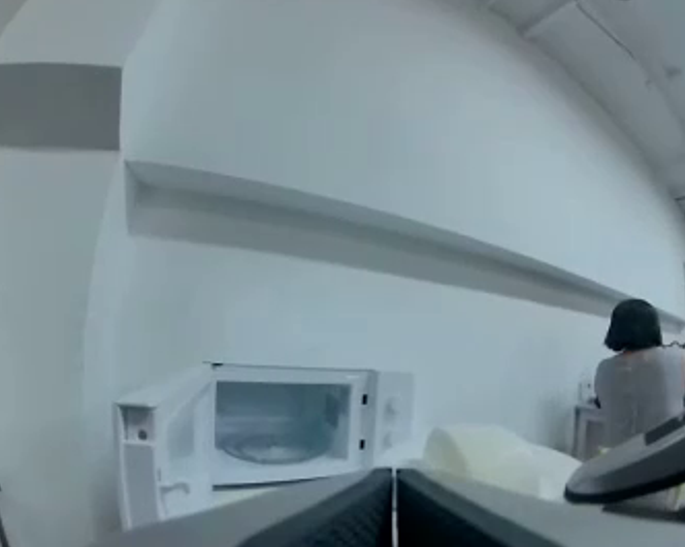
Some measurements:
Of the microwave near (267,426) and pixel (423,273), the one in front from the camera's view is the microwave near (267,426).
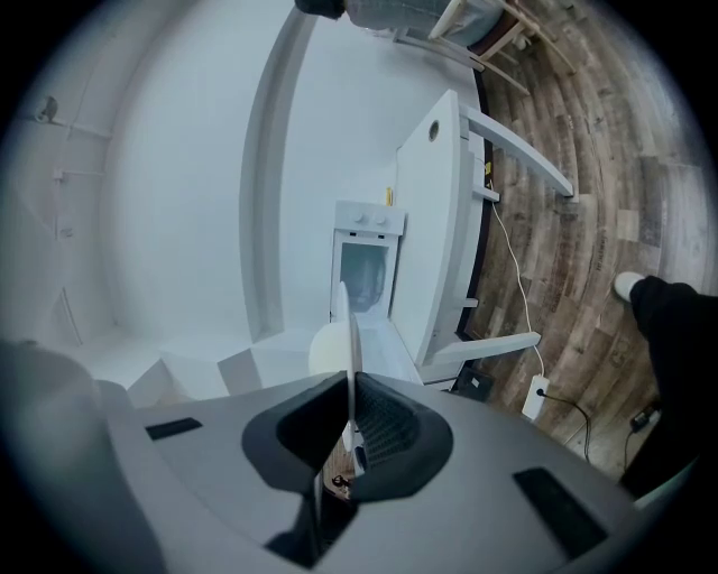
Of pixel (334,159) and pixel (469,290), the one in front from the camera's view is pixel (334,159).
